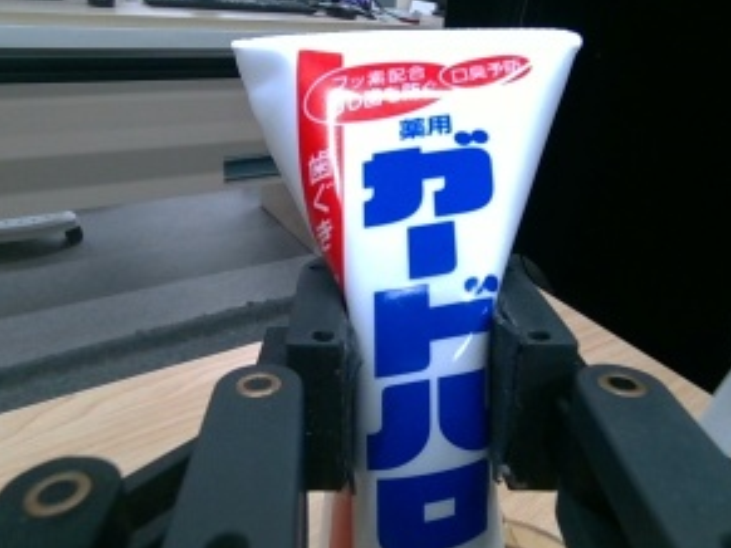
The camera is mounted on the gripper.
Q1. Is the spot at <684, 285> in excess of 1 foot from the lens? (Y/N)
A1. Y

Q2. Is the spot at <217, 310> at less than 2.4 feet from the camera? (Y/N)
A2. N

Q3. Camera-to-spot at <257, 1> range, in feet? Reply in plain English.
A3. About 5 feet from the camera.

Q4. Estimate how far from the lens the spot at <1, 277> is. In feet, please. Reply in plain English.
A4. I'd say 5 feet.

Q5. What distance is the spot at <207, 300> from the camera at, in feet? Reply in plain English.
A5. It's 5 feet away.

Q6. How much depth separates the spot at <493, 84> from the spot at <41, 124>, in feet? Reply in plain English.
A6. 3 feet farther.

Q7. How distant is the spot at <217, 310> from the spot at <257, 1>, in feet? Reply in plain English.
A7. The distance is about 3 feet.

